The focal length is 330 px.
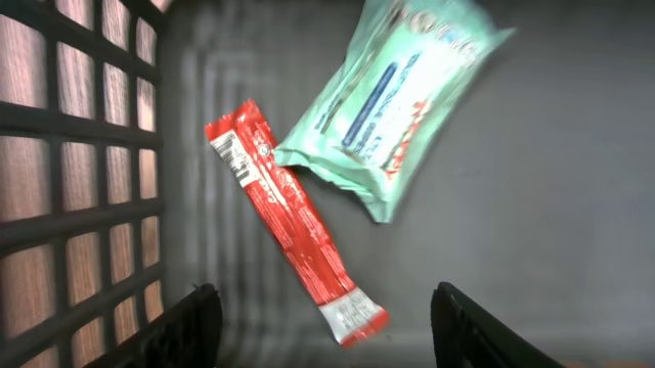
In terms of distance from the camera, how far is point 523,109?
0.22m

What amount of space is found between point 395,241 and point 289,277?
73 mm

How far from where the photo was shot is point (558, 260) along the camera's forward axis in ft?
0.73

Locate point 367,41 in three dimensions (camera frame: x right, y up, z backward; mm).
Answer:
(23, 83, -192)

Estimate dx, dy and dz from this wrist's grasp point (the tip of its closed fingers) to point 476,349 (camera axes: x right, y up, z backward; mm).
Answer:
(32, -1, 27)

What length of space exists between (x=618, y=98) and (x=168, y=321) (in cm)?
29.2

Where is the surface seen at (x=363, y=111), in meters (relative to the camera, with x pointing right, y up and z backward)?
(0.020, 0.042, -0.193)

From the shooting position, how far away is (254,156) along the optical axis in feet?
0.66

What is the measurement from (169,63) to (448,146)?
0.18 m

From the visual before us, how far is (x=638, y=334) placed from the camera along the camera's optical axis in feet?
0.73

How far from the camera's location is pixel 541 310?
222 millimetres

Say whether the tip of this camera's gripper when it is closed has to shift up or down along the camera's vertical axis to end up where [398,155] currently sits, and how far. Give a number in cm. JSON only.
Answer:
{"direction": "up", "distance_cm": 5.1}

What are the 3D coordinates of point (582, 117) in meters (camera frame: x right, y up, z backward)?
(0.173, 0.046, -0.223)

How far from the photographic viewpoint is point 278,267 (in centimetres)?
21.2

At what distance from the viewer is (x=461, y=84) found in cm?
20.5

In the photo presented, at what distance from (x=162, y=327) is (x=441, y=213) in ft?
0.61

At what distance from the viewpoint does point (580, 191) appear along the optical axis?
0.736 feet

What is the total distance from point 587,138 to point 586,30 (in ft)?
0.24

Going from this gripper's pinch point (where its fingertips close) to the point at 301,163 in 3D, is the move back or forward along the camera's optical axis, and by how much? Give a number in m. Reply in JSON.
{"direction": "forward", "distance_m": 0.103}

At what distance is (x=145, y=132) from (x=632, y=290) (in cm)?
33.1

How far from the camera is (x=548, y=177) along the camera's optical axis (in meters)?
0.22

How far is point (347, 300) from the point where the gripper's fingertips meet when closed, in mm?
121
